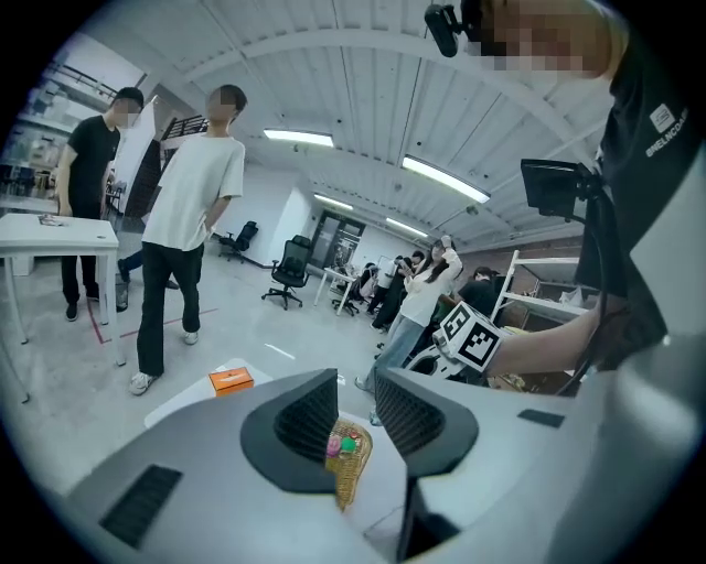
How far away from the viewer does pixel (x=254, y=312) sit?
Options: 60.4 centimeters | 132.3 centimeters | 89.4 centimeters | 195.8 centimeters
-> 195.8 centimeters
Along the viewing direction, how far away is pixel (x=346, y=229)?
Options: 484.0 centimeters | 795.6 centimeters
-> 484.0 centimeters
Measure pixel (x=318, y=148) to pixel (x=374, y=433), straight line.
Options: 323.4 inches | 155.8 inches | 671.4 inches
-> 155.8 inches
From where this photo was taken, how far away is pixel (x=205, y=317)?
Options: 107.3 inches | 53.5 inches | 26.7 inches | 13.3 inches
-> 53.5 inches
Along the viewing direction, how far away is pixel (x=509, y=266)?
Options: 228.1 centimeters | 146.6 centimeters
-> 228.1 centimeters
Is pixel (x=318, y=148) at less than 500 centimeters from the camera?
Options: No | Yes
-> Yes
